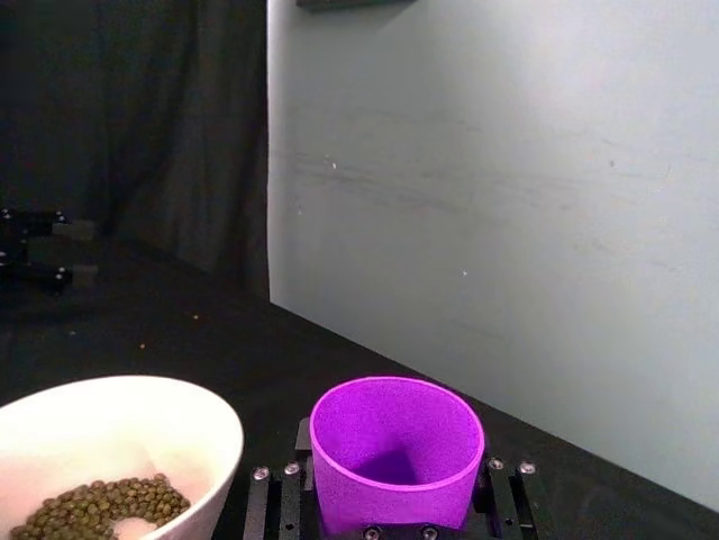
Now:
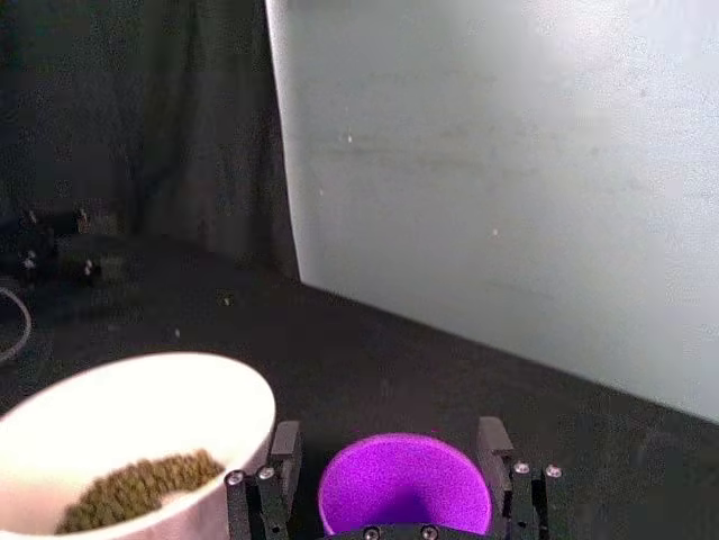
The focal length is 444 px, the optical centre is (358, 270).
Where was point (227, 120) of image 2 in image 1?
[215, 133]
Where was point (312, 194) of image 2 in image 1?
[291, 214]
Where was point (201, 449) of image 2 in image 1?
[160, 474]
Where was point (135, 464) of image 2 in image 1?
[88, 484]
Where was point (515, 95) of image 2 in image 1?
[496, 147]
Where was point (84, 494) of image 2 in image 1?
[32, 514]
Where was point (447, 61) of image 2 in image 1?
[436, 106]
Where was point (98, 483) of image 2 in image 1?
[47, 502]
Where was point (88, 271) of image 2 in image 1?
[59, 277]
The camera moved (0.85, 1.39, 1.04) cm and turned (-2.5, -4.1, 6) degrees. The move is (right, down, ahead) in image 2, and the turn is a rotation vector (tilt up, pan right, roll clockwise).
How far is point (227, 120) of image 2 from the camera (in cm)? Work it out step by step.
Same point in image 1: (215, 133)
Lens distortion: small
Without the rotation = (215, 133) rotated by (2.5, 4.1, -6) degrees = (233, 129)
Shift in y = 129 − 120 = 9 px, too small to triangulate
Estimated depth ≈ 91.4 cm
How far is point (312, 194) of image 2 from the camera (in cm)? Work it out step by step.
Same point in image 1: (291, 214)
Lens distortion: small
Without the rotation = (291, 214) rotated by (2.5, 4.1, -6) degrees = (316, 200)
Shift in y = 200 − 194 = 6 px, too small to triangulate
Estimated depth ≈ 99.5 cm
